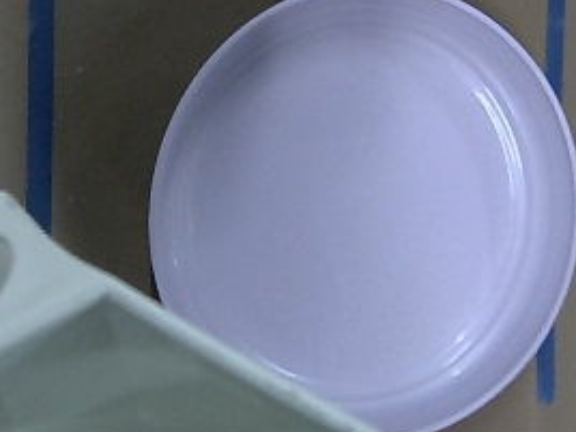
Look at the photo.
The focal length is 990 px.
Compare the depth of the spot at (168, 396) and the spot at (102, 63); which is closer to the camera?
a) the spot at (168, 396) b) the spot at (102, 63)
Answer: a) the spot at (168, 396)
Hey, which is nearer the camera, the spot at (123, 39) or the spot at (568, 110)?
a) the spot at (568, 110) b) the spot at (123, 39)
Answer: b) the spot at (123, 39)
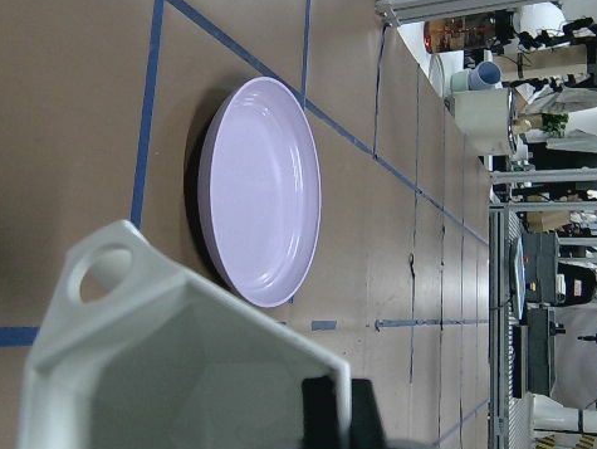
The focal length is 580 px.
Compare the depth of the spot at (71, 227) and the spot at (312, 196); which is closer to the camera?
a) the spot at (71, 227) b) the spot at (312, 196)
Answer: a) the spot at (71, 227)
Hey, which is nearer the camera, the spot at (308, 233) or the spot at (485, 160)?
a) the spot at (308, 233) b) the spot at (485, 160)
Answer: a) the spot at (308, 233)
